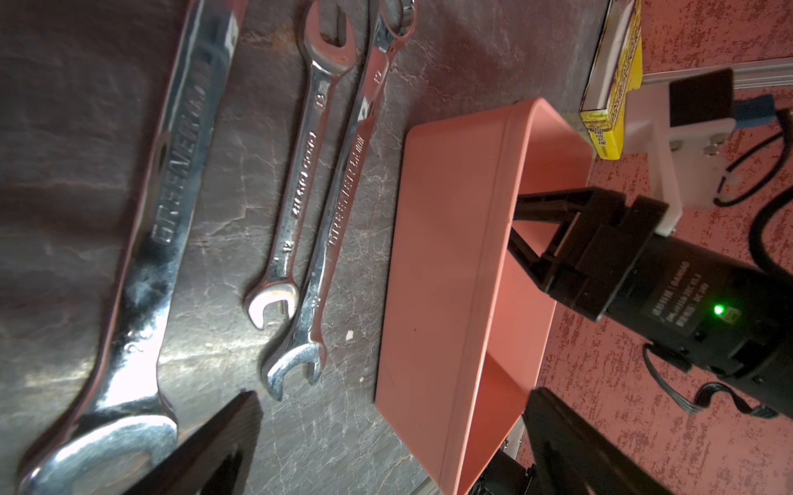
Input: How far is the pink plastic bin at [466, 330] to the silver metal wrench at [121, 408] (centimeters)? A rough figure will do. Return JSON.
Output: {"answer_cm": 16}
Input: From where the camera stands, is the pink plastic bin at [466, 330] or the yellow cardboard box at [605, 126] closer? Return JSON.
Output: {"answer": "pink plastic bin"}
